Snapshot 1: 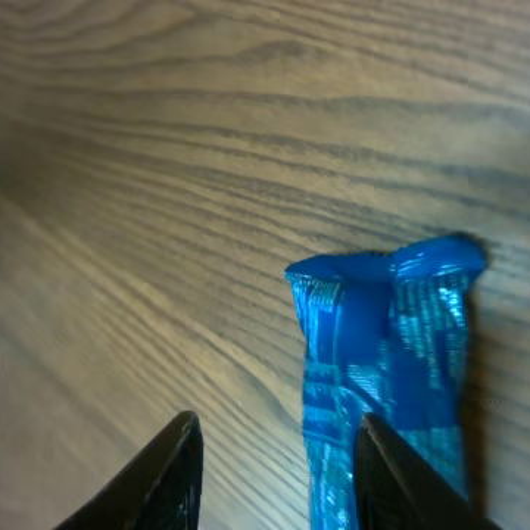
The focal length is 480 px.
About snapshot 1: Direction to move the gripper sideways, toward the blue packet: right.
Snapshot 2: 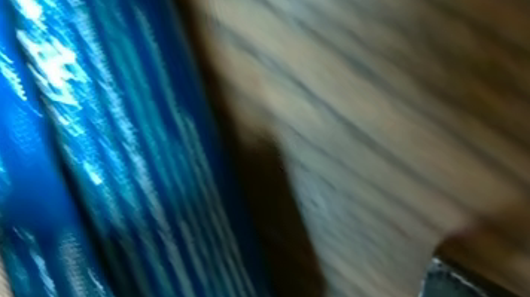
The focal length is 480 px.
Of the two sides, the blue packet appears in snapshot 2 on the left.
